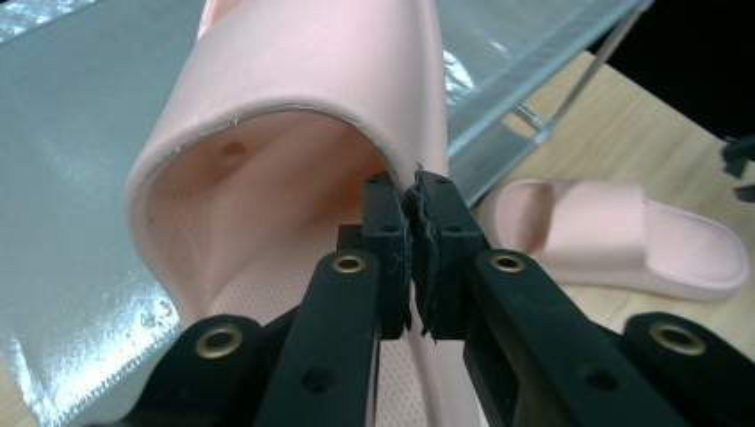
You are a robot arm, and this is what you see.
the slipper seen at (604, 235) grasp width = 0.096 metres.
depth reading for the slipper seen at (604, 235) = 0.326 metres.
max dimension of the slipper seen at (604, 235) = 0.258 metres.
